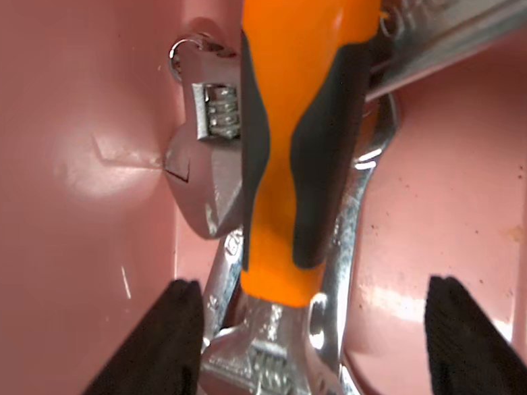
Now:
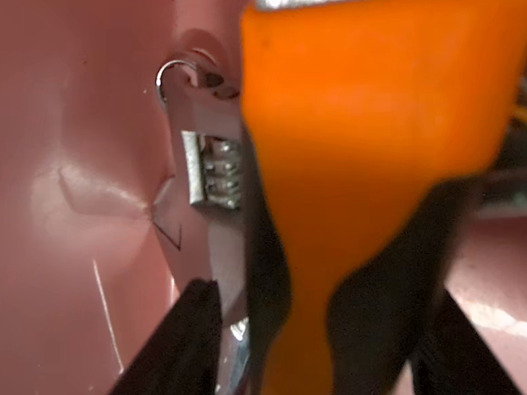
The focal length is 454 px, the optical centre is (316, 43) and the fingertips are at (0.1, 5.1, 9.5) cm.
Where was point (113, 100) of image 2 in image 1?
[139, 72]
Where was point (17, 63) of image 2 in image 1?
[78, 36]
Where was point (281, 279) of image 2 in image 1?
[264, 130]
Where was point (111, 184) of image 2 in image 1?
[133, 140]
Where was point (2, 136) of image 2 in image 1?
[66, 90]
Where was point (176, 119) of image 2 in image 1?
[188, 76]
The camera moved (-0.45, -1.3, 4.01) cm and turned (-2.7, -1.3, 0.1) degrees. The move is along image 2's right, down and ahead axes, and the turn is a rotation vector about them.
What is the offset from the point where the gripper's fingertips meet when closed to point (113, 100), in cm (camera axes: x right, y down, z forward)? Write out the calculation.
Same point in image 1: (139, 72)
Lens distortion: small
Without the rotation = (139, 72) rotated by (2.7, 1.3, -0.1) degrees = (151, 51)
Disparity in y = 51 - 100 = -49 px
Pixels from centre = 51 - 43 = 8 px
Depth = (focal length * move down - pixels from centre * move ahead) / disparity = (454 * (-1.3) - 8 * 4.01) / (-49) = (-590.2 - 32.08) / (-49) = -622.28 / (-49) = 12.7 cm
Right of the camera = (x - centre x) * depth / focal length = (113 - 316) * 12.7 / 454 = -5.7 cm
Down from the camera = (y - centre y) * depth / focal length = (100 - 43) * 12.7 / 454 = 1.6 cm
Offset = (right, down, depth) - fingertips = (-5.7, 1.6, 12.7) - (0.1, 5.1, 9.5) = (-5.8, -3.5, 3.2) cm
Would the fingertips close on that exact spot? no
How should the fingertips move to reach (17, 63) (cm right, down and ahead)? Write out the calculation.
Same point in image 1: (78, 36)
Lens distortion: small
Without the rotation = (78, 36) rotated by (2.7, 1.3, -0.1) degrees = (91, 15)
Disparity in x = 91 - 17 = 74 px
Pixels from centre = 91 - 316 = -225 px
Depth = (focal length * move right - pixels from centre * move ahead) / disparity = (454 * (-0.45) - (-225) * 4.01) / 74 = (-204.3 - (-902.25)) / 74 = 697.95 / 74 = 9.4 cm
Right of the camera = (x - centre x) * depth / focal length = (17 - 316) * 9.4 / 454 = -6.2 cm
Down from the camera = (y - centre y) * depth / focal length = (63 - 43) * 9.4 / 454 = 0.4 cm
Offset = (right, down, depth) - fingertips = (-6.2, 0.4, 9.4) - (0.1, 5.1, 9.5) = (-6.3, -4.7, -0.1) cm
Would the fingertips close on that exact spot? no
